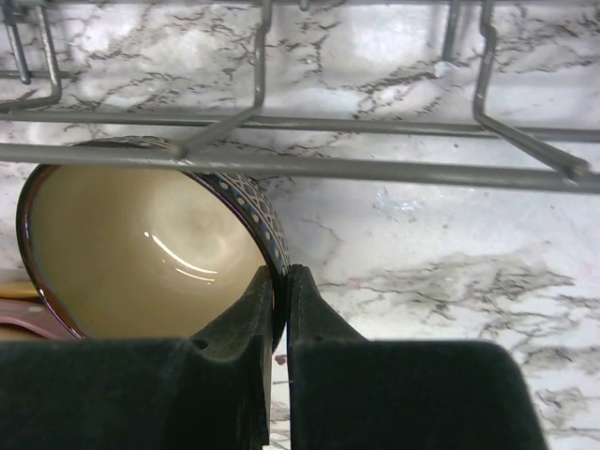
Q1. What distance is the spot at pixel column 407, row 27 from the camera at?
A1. Close to 0.150 m.

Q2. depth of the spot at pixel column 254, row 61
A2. The camera is 0.163 m from the spot at pixel column 254, row 61.

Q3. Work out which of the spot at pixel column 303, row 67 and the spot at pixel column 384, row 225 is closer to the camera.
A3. The spot at pixel column 303, row 67 is closer.

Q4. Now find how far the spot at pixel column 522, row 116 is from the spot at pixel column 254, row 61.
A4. 0.121 m or so.

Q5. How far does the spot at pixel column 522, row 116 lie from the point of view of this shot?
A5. Roughly 0.160 m.

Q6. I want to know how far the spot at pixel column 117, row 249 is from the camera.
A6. That's 0.179 m.

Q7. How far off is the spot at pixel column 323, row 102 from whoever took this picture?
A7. The depth is 0.167 m.

